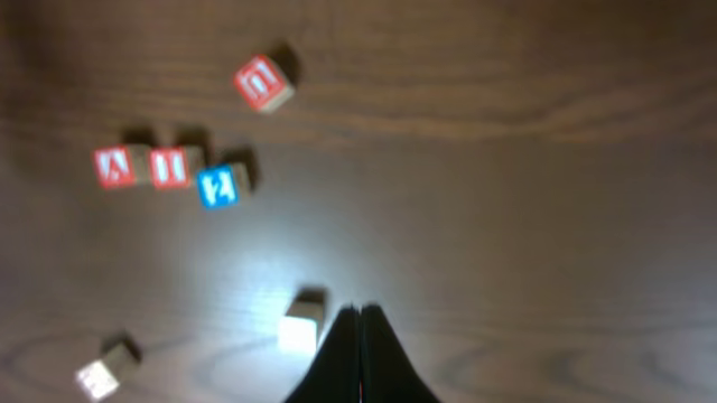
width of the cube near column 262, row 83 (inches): 1.3
